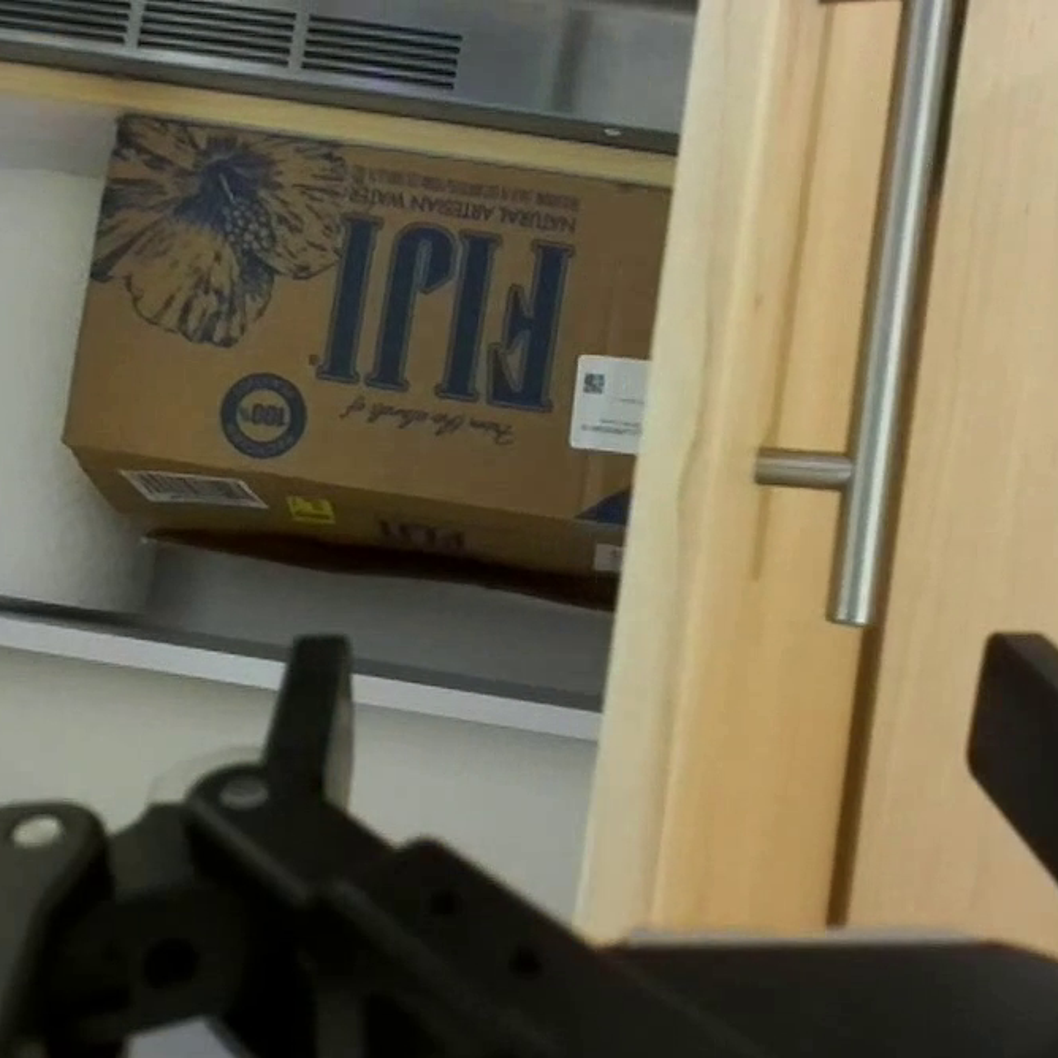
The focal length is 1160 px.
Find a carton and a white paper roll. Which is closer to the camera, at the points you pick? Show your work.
Carton: at (357, 409), depth ≈ 62.3 cm
White paper roll: at (19, 536), depth ≈ 74.0 cm
Comparison: 62.3 < 74.0
Answer: carton
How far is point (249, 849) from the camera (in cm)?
10.6
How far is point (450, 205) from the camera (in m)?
0.628
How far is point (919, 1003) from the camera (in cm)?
9.0
